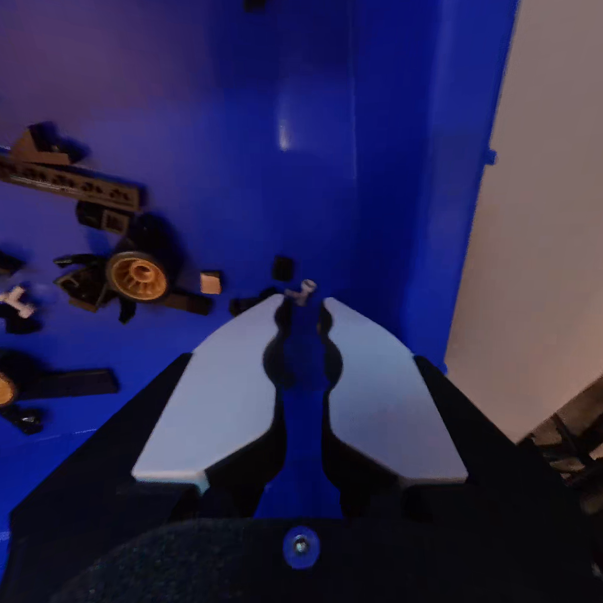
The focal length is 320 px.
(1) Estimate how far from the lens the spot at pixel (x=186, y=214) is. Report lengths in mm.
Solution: 123
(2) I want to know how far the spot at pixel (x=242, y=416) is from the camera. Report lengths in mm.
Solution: 73
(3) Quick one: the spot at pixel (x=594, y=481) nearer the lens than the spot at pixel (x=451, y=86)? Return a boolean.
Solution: False
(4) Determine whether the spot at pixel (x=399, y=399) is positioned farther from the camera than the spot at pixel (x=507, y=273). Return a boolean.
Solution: False
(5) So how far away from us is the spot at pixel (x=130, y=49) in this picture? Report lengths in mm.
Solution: 96
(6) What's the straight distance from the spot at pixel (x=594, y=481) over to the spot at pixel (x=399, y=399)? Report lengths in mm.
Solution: 1700
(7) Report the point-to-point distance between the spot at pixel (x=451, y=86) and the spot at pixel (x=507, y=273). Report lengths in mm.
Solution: 118
